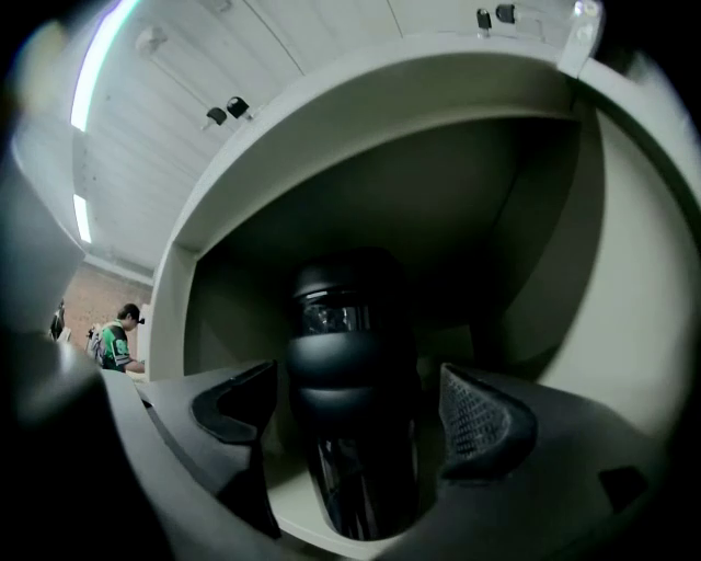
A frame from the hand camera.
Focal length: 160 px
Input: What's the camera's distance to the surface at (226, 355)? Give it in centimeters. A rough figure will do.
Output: About 11 centimeters.
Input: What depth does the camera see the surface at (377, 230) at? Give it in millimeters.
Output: About 120 millimeters.
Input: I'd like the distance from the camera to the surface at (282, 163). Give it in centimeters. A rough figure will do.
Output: About 7 centimeters.
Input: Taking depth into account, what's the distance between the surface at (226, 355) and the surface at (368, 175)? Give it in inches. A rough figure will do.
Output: About 7 inches.
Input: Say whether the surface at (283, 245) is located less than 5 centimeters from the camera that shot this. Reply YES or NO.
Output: NO.
